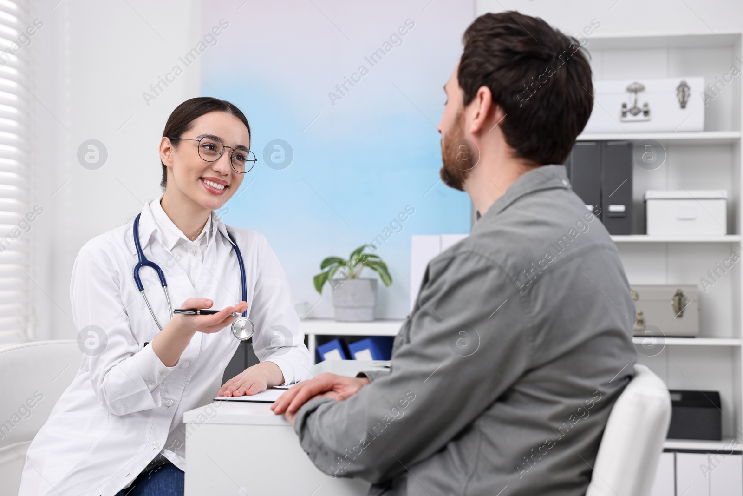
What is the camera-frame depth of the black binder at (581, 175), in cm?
246.3
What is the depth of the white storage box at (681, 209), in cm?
245.9
